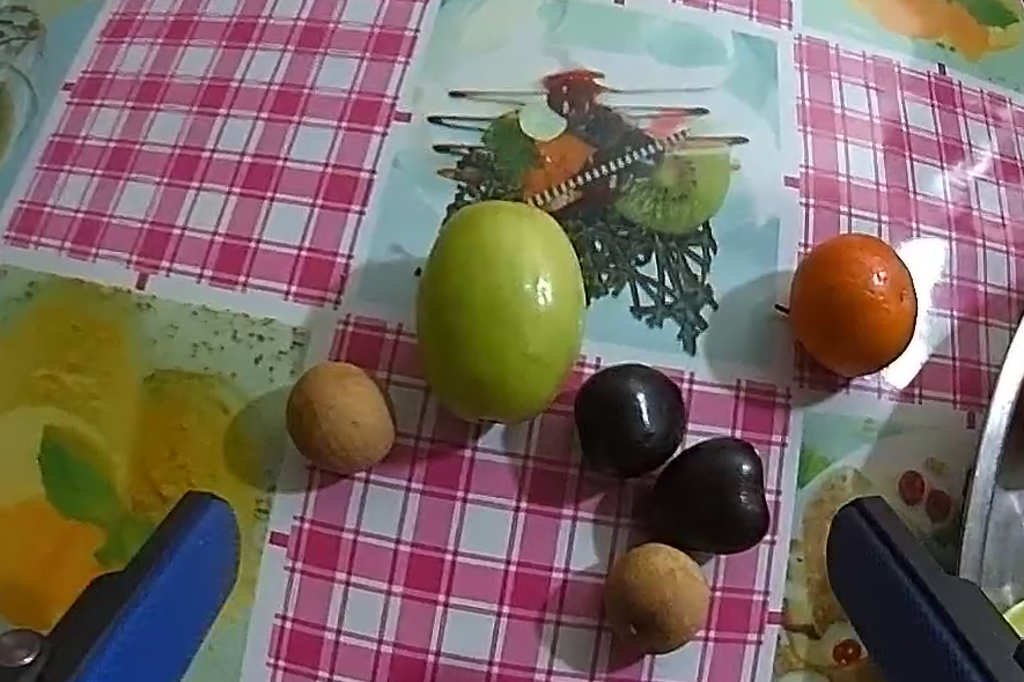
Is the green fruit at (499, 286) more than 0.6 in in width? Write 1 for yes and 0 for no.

1

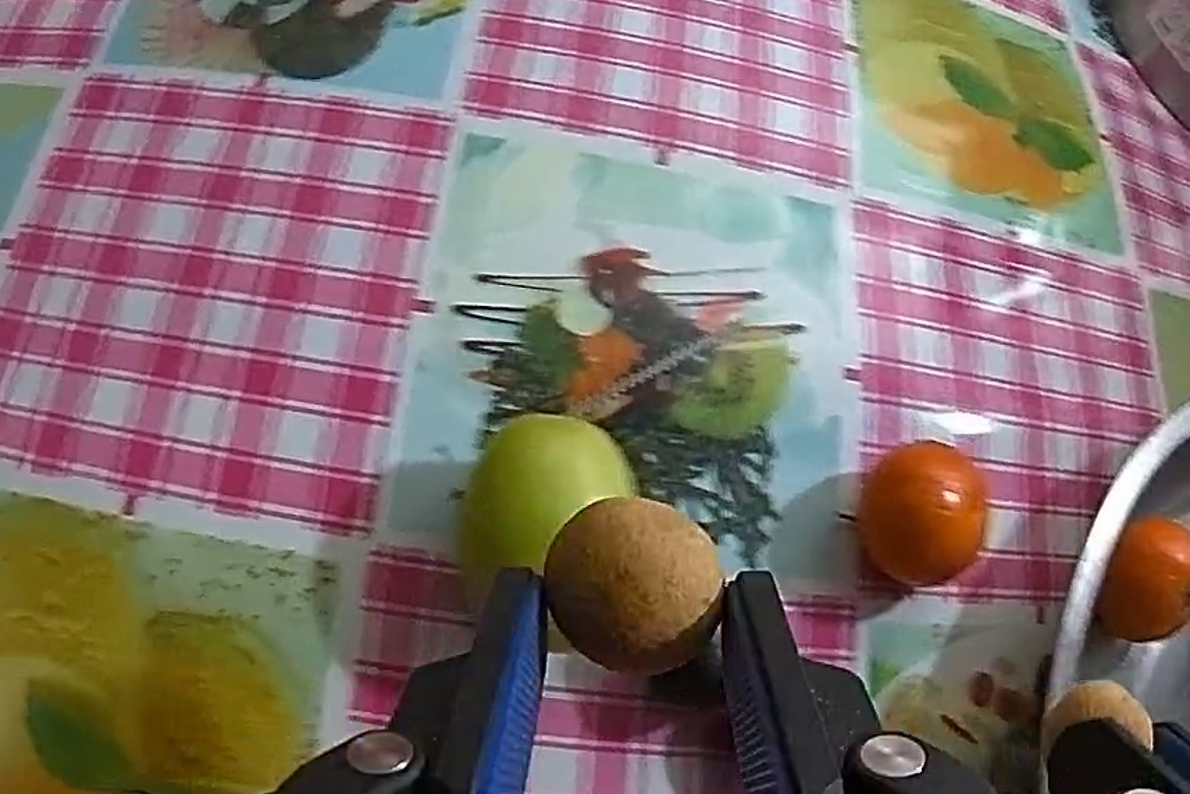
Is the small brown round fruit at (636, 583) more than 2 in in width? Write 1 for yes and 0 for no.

0

